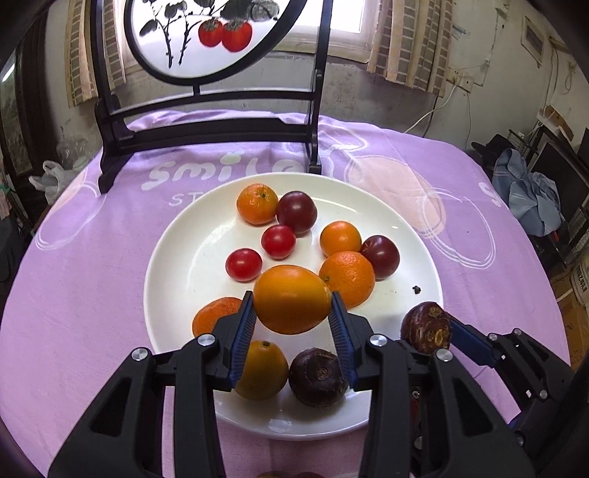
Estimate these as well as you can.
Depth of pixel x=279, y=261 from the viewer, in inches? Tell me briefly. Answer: In this image, the depth of pixel x=279, y=261 is roughly 8.2 inches.
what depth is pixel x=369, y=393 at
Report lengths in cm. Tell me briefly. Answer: The distance from the camera to pixel x=369, y=393 is 13.0 centimeters.
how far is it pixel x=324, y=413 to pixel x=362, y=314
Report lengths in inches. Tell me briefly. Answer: As the crow flies, pixel x=324, y=413 to pixel x=362, y=314 is 3.6 inches.
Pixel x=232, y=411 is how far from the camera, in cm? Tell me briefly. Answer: Looking through the camera, pixel x=232, y=411 is about 10.6 centimeters away.
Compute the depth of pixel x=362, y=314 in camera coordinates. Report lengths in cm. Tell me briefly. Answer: Seen from the camera, pixel x=362, y=314 lies at a depth of 18.1 centimeters.
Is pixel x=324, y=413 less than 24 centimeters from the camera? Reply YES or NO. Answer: YES.
